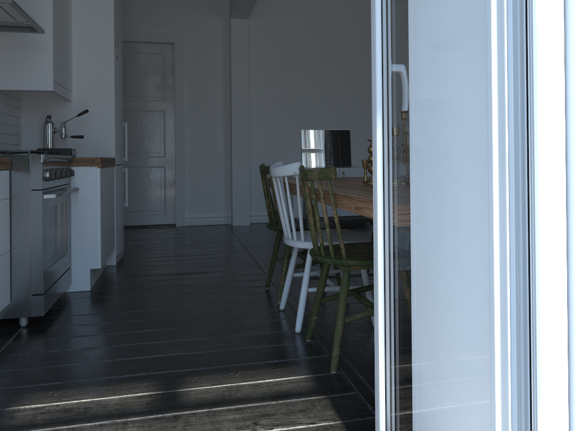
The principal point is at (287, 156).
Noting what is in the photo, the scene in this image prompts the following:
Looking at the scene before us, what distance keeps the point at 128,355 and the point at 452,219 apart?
1350 cm

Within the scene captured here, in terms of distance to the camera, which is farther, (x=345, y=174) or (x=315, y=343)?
(x=345, y=174)

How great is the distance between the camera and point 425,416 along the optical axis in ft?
39.2

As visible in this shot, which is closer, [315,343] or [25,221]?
[315,343]

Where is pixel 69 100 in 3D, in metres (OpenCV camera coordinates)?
(-1.72, -0.44, 3.91)

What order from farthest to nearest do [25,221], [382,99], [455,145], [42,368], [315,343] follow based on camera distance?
[455,145] > [25,221] > [315,343] > [42,368] > [382,99]

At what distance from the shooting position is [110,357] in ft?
7.05

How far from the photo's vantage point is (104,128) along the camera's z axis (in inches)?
158

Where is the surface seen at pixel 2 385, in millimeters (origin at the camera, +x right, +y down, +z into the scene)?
(-1090, 877, 1891)

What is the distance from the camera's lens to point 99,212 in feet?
10.7

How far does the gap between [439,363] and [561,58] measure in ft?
45.4

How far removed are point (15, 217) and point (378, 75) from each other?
6.88 feet

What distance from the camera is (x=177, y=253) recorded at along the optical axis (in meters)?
4.51

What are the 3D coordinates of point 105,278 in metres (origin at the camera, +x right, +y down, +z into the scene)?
(-1.32, 0.88, 3.58)

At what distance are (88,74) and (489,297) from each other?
3.82m

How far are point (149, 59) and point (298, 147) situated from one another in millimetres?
2253

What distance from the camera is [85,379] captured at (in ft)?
6.35

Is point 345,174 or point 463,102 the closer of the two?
point 345,174

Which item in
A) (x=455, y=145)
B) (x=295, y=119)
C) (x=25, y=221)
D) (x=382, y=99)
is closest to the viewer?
(x=382, y=99)

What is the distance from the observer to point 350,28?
6876 millimetres

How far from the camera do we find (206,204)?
6.43 m

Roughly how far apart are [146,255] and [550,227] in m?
4.14

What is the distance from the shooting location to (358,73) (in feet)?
22.6
